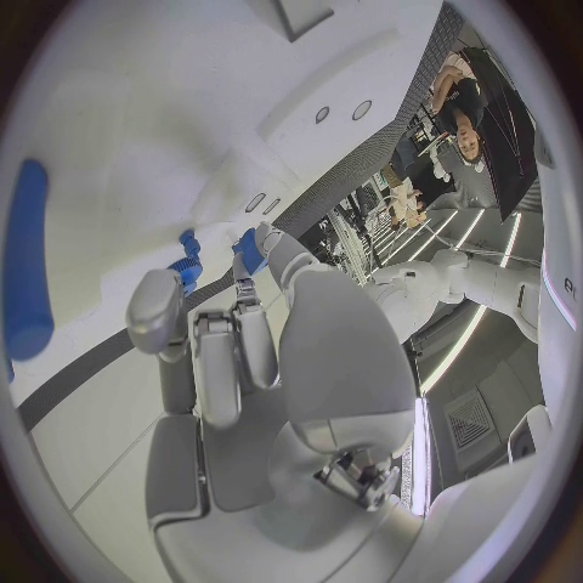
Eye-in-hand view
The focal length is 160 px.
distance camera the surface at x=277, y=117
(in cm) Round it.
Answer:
8
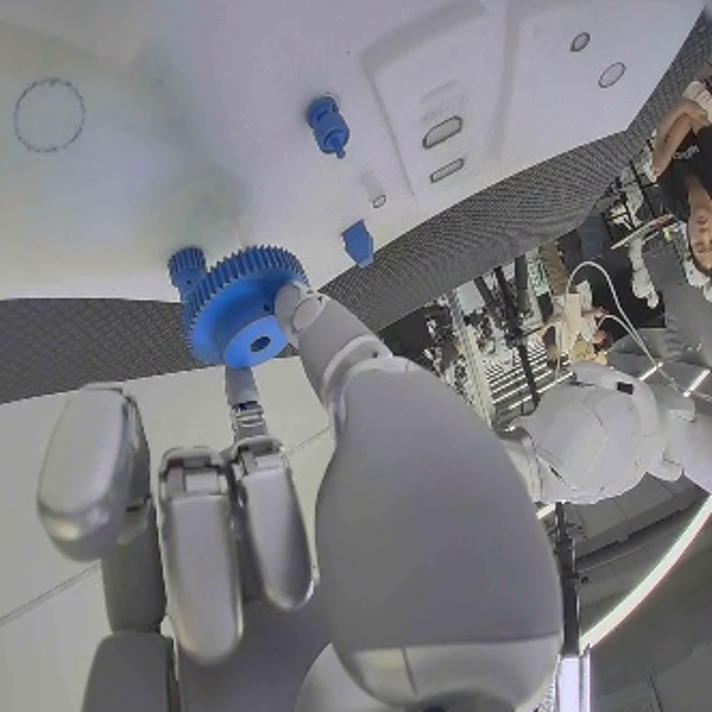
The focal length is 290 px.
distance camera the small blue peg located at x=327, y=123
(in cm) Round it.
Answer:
11
